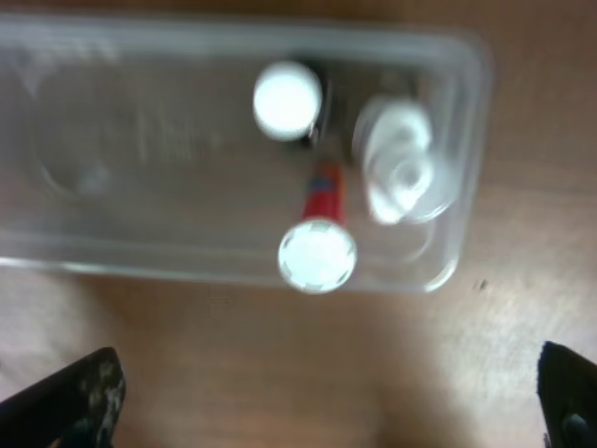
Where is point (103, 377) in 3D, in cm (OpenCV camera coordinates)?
(-4.0, 3.2, 8.5)

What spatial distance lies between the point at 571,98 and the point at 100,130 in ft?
1.133

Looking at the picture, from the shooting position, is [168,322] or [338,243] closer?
[338,243]

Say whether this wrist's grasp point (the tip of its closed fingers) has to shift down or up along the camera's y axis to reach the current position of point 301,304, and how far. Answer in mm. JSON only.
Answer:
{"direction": "down", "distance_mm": 34}

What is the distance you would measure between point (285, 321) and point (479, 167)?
20.2 cm

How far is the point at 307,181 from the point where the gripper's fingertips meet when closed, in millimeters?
226

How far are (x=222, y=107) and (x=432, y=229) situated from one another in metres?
0.185

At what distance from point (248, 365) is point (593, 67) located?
35.9 centimetres

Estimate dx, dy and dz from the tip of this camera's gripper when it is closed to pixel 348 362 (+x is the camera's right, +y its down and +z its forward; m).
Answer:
(0.042, 0.090, 0.267)

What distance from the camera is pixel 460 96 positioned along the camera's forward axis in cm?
28.0

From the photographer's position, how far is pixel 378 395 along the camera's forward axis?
0.370 metres

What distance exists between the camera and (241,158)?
30.9 cm

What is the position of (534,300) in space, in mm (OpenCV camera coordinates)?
(196, 64, 325)

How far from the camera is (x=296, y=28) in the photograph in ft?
0.906

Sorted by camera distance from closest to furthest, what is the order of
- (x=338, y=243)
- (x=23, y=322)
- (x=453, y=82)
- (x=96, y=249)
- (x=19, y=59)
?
(x=338, y=243) → (x=453, y=82) → (x=19, y=59) → (x=96, y=249) → (x=23, y=322)

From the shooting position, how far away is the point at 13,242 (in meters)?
0.352

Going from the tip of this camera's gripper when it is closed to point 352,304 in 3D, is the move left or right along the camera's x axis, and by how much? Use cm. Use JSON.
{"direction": "right", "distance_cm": 4.2}

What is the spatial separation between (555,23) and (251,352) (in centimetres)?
34.6

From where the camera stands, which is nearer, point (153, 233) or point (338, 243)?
point (338, 243)

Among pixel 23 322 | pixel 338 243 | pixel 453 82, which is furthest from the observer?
pixel 23 322

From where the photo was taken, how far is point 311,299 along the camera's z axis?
1.127ft

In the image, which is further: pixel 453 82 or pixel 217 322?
pixel 217 322

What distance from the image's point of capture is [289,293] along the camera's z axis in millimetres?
344

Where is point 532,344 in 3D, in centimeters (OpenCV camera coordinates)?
(20.3, 10.4, 33.8)

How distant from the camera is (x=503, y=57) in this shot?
269 millimetres

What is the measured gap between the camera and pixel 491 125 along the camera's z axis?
0.284 m

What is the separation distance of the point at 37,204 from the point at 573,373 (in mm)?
377
